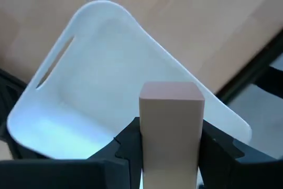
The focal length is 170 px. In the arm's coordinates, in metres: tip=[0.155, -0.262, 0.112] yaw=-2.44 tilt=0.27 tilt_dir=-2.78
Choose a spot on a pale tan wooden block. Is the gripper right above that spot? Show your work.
Pale tan wooden block: at (170, 126)
Spot straight below the gripper: (165, 126)
Error right in the image: about -0.007 m (measured in the arm's xy plane; from this camera angle, the point appears right of the landing spot)
Error up in the image: about 0.019 m
Image right, in the arm's axes = (cos(yaw), sin(yaw)) = (cos(-2.44), sin(-2.44)) = (-0.764, -0.645)
Image up, in the arm's axes = (-sin(yaw), cos(yaw)) = (0.645, -0.764)
Move = error right * image right + error up * image up = -0.007 * (-0.764, -0.645) + 0.019 * (0.645, -0.764) = (0.018, -0.010) m
Goal = tip + move = (0.155, -0.262) + (0.018, -0.010) = (0.173, -0.272) m
Distance to move = sqrt(0.018^2 + (-0.010)^2) = 0.021 m
Lined up (within 0.02 m)? 0.021 >= 0.02, so no
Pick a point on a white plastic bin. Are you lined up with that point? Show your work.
White plastic bin: at (86, 79)
Spot straight below the gripper: (165, 126)
Error right in the image: about -0.058 m
Error up in the image: about -0.003 m
Image right, in the arm's axes = (cos(yaw), sin(yaw)) = (cos(-2.44), sin(-2.44)) = (-0.764, -0.645)
Image up, in the arm's axes = (-sin(yaw), cos(yaw)) = (0.645, -0.764)
Move = error right * image right + error up * image up = -0.058 * (-0.764, -0.645) + (-0.003) * (0.645, -0.764) = (0.042, 0.040) m
Goal = tip + move = (0.155, -0.262) + (0.042, 0.040) = (0.197, -0.222) m
Distance to move = sqrt(0.042^2 + 0.040^2) = 0.058 m
Lined up (within 0.02 m)? 0.058 >= 0.02, so no
